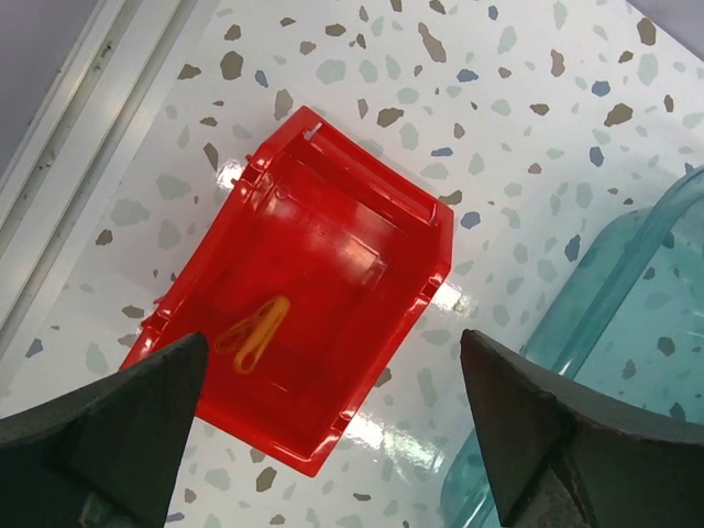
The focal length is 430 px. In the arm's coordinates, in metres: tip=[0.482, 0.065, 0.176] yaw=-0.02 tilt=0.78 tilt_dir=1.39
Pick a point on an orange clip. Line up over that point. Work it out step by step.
Orange clip: at (248, 336)
Spot straight below the gripper: (310, 285)
Offset right in the image: about -0.043 m
Offset up in the image: about -0.035 m
Image right, in the arm's axes = (cos(yaw), sin(yaw)) = (cos(-0.02), sin(-0.02)) = (1.000, -0.020)
Image up, in the arm's axes = (-sin(yaw), cos(yaw)) = (0.020, 1.000)
Move = offset right * image right + offset up * image up = -0.043 * (1.000, -0.020) + (-0.035) * (0.020, 1.000) = (-0.044, -0.034) m
Target = tip + move = (0.482, 0.065) + (-0.044, -0.034) = (0.438, 0.031) m
Length of the move = sqrt((-0.044)^2 + (-0.034)^2) = 0.056 m
Lined up to begin with (within 0.02 m)? 0.056 >= 0.02, so no
